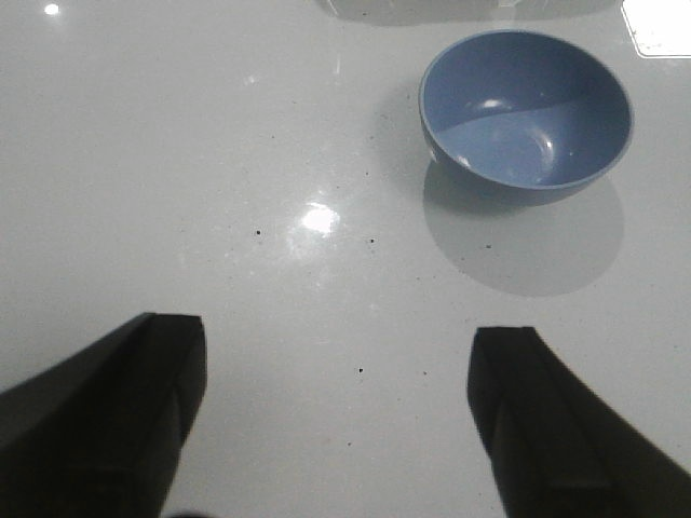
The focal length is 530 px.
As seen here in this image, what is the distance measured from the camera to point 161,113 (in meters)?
0.42

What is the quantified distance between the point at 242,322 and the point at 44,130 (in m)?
0.23

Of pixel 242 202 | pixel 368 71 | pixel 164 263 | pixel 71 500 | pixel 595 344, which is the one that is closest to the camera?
pixel 71 500

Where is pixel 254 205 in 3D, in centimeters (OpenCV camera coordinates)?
(-6.5, -2.1, 37.4)

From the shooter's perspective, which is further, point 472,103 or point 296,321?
point 472,103

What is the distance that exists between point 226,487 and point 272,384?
0.06 metres

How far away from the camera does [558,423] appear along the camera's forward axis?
81 mm

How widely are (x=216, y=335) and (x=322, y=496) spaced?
11.2 cm

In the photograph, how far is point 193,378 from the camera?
0.10 metres

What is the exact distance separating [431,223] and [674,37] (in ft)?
0.94

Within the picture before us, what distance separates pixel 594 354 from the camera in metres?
0.32

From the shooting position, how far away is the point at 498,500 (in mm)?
282

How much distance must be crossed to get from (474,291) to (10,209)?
1.065 feet

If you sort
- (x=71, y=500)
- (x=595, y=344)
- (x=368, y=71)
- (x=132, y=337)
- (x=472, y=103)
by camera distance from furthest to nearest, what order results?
(x=368, y=71) → (x=472, y=103) → (x=595, y=344) → (x=132, y=337) → (x=71, y=500)

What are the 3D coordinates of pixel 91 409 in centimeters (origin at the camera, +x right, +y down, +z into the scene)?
(-3.8, 2.6, 8.0)

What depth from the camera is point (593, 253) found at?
352 millimetres

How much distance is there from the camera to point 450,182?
0.38 m

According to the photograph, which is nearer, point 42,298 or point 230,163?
point 42,298

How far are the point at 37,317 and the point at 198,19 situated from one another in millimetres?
285

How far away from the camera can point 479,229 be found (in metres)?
0.36

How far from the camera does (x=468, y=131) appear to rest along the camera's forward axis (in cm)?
40.1

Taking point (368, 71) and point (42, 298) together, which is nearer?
point (42, 298)

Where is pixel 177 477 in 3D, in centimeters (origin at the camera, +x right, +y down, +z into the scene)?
(-9.1, 13.1, 28.8)
